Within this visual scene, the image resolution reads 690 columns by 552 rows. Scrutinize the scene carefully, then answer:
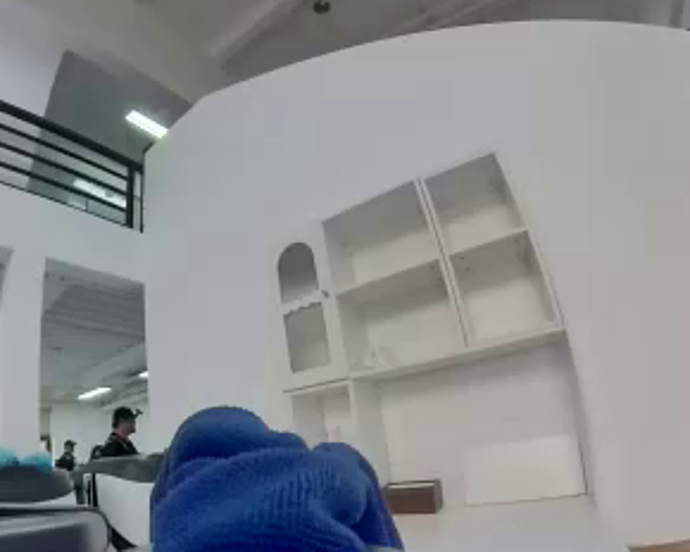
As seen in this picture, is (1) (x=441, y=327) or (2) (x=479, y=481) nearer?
(2) (x=479, y=481)

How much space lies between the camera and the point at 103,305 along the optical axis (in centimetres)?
257.2

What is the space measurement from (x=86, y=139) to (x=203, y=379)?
2412 millimetres

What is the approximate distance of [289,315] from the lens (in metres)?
1.409

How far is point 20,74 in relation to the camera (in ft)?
7.635

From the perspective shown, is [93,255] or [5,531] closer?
[5,531]

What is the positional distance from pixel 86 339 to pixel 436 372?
3752mm

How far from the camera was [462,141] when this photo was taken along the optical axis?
1.560 metres

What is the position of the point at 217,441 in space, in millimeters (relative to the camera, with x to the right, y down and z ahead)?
(-35, 47, 90)

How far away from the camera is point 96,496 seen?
1112 millimetres

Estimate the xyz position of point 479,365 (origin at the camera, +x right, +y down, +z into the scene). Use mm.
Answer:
(500, 310, 1291)

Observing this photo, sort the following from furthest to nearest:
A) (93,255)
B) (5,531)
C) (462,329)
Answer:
(93,255) > (462,329) > (5,531)

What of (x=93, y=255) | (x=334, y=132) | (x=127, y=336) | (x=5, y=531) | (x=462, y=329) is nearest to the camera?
(x=5, y=531)

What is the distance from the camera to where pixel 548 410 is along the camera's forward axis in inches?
44.56

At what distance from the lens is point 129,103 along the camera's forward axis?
352.3 cm

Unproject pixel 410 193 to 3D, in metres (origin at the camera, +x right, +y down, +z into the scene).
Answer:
(0.251, -0.314, 1.415)

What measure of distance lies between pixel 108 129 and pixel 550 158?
4.378 m

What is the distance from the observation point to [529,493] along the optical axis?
3.386ft

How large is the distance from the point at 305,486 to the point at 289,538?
0.014 metres

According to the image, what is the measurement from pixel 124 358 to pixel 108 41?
3861 millimetres

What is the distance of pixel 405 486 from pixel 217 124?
250.6 cm

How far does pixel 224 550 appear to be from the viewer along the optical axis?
0.175 ft
